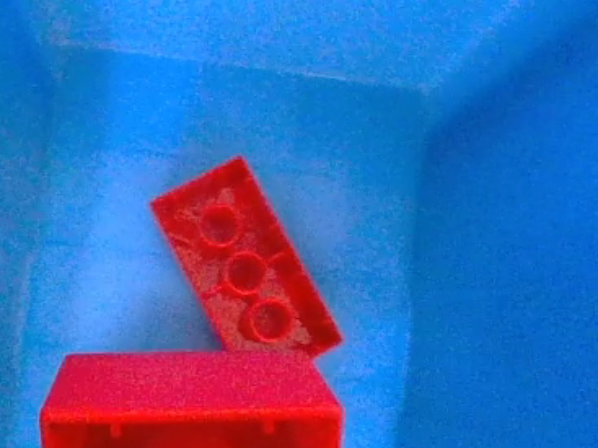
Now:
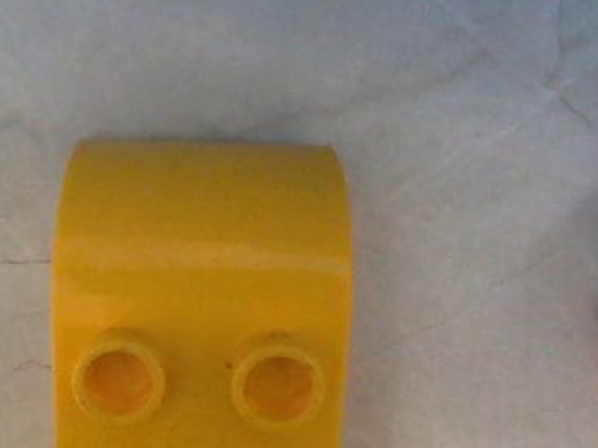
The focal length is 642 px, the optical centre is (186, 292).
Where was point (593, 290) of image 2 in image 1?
out of view
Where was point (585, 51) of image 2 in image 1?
out of view
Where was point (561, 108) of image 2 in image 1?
out of view
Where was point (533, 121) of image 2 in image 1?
out of view
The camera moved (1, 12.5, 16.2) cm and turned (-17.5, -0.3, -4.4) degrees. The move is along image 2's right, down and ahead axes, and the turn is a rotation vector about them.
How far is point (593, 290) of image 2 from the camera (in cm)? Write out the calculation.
Same point in image 1: out of view, so can't triangulate
Depth: about 8.7 cm
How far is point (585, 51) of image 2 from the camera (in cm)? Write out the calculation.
Same point in image 1: out of view, so can't triangulate
Depth: about 8.0 cm
